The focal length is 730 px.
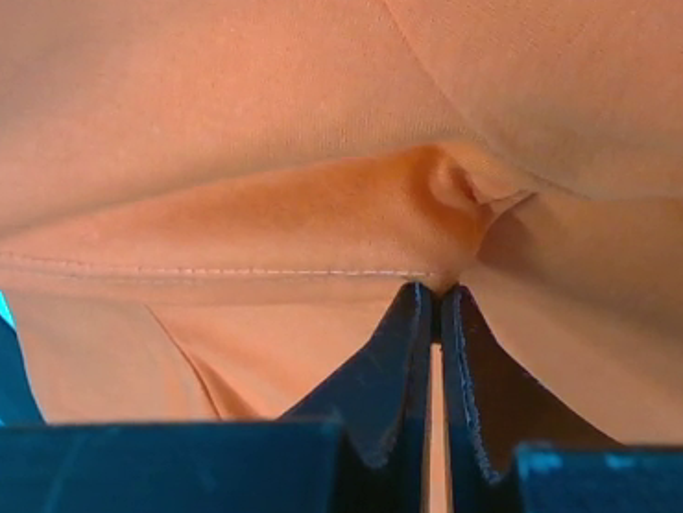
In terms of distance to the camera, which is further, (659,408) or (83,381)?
(83,381)

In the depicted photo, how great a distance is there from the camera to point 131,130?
0.490 feet

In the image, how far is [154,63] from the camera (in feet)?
0.47

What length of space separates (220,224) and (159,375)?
14.5 cm

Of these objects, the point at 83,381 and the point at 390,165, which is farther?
the point at 83,381

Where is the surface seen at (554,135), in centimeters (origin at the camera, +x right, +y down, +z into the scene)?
(3.6, -2.0, 11.8)

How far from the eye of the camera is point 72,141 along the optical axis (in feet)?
0.52

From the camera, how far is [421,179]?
143 mm

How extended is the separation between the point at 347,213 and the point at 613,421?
0.252ft

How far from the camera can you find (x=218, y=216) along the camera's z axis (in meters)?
0.16

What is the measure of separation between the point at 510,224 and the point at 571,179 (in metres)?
0.02

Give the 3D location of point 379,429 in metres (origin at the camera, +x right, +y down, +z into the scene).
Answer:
(0.004, 0.018, 0.078)

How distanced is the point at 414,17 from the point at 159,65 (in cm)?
5.2

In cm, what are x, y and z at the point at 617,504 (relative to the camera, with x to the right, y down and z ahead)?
(1.2, 1.1, 3.1)

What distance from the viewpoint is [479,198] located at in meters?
0.14

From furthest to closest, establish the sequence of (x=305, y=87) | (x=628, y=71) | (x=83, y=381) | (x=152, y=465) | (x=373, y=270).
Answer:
(x=83, y=381), (x=373, y=270), (x=305, y=87), (x=628, y=71), (x=152, y=465)

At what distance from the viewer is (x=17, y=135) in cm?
16.7

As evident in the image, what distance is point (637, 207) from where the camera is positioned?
0.13m

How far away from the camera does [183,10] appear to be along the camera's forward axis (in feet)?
0.46

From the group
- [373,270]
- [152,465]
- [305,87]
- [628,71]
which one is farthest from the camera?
[373,270]

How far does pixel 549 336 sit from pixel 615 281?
0.078ft

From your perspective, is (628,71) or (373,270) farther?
(373,270)
